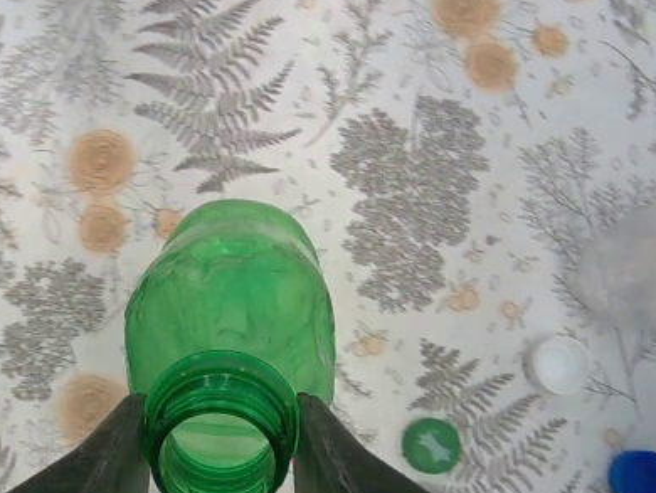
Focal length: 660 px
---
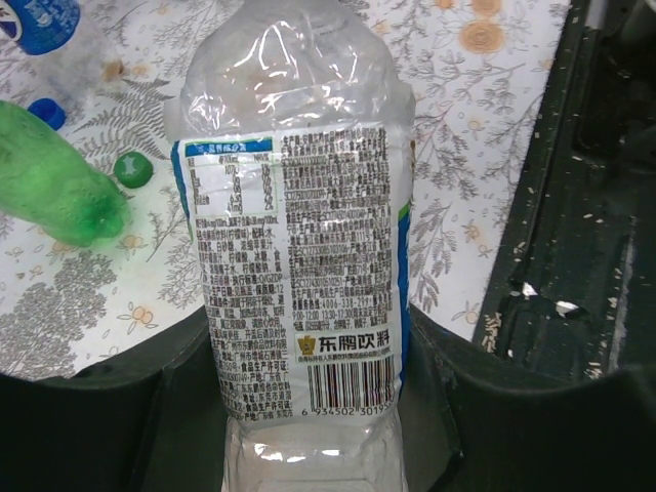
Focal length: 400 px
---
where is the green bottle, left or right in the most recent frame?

Left

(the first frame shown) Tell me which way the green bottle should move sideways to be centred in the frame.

Right

